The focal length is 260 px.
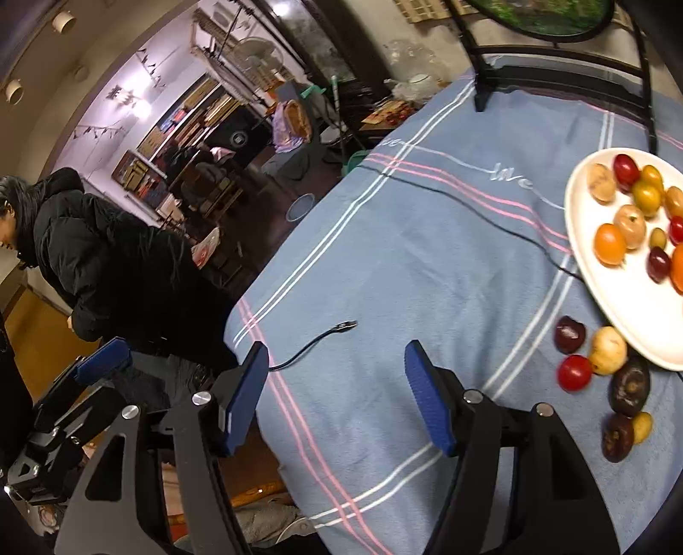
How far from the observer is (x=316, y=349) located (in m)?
0.313

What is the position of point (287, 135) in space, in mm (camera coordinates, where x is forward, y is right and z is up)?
(1827, -402, 1136)

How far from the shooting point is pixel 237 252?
6.872ft

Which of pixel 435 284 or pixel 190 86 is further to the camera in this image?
pixel 190 86

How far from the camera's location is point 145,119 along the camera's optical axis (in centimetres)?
290.5

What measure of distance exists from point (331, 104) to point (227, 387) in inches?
78.01

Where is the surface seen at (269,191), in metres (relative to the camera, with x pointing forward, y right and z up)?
(2.732, -0.763, 0.965)

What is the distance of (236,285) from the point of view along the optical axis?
2.024m

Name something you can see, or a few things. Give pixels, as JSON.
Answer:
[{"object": "white plate", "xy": [632, 308]}, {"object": "person", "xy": [107, 265]}]

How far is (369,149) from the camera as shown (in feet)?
6.089

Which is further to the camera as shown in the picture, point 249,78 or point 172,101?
point 172,101

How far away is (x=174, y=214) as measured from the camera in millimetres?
3475

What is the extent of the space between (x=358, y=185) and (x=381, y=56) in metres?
1.330

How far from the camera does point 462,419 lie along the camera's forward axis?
6.7cm

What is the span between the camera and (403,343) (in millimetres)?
253

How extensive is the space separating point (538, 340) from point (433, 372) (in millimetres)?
162

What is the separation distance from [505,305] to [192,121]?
194.59 inches

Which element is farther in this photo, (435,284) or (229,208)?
(229,208)
